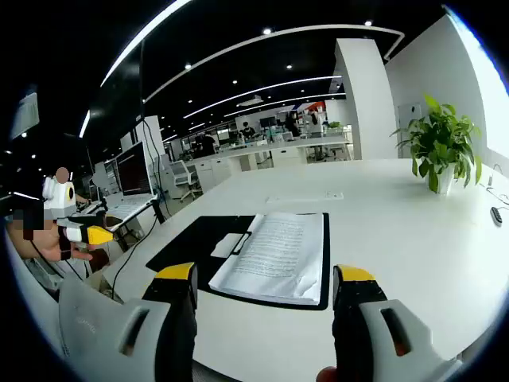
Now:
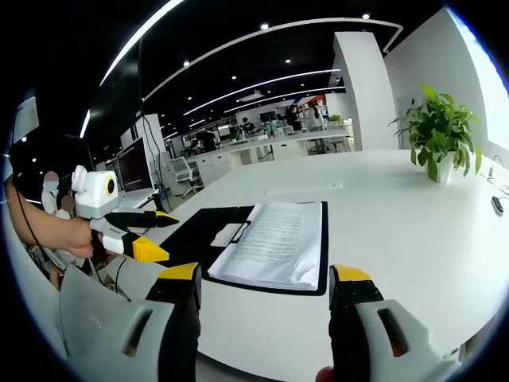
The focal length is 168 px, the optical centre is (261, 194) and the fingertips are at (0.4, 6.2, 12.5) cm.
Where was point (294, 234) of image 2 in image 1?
[296, 247]
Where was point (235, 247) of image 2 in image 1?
[235, 259]
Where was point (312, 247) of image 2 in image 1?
[313, 261]
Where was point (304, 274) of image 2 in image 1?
[307, 289]
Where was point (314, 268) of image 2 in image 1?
[316, 284]
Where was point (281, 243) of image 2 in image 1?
[283, 256]
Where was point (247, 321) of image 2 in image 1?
[249, 334]
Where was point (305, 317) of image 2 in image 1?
[306, 332]
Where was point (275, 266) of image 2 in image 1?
[277, 280]
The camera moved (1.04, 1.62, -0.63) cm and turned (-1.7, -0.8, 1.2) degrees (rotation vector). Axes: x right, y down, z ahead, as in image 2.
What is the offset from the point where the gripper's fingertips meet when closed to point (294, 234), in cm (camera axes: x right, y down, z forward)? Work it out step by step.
In image 1: (296, 247)
Lens distortion: small
Corrected for the turn = (296, 247) rotated by (1.7, 0.8, -1.2) degrees = (299, 241)
Disparity in y = 241 - 234 = 7 px, too small to triangulate
Depth ≈ 37.3 cm
Right of the camera ≈ 7.7 cm
Down from the camera ≈ 9.1 cm
Offset = (right, down, depth) - fingertips = (7.7, 9.1, 37.3) - (0.4, 6.2, 12.5) = (7.3, 2.9, 24.8) cm
Between the fingers? no
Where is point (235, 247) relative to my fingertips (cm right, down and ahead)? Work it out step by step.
In image 1: (235, 259)
Lens distortion: small
Corrected for the turn = (235, 259) rotated by (1.7, 0.8, -1.2) degrees = (239, 254)
Disparity in y = 254 - 247 = 7 px, too small to triangulate
Depth ≈ 37.5 cm
Right of the camera ≈ -6.1 cm
Down from the camera ≈ 12.2 cm
Offset = (right, down, depth) - fingertips = (-6.1, 12.2, 37.5) - (0.4, 6.2, 12.5) = (-6.5, 6.0, 25.0) cm
Between the fingers? no
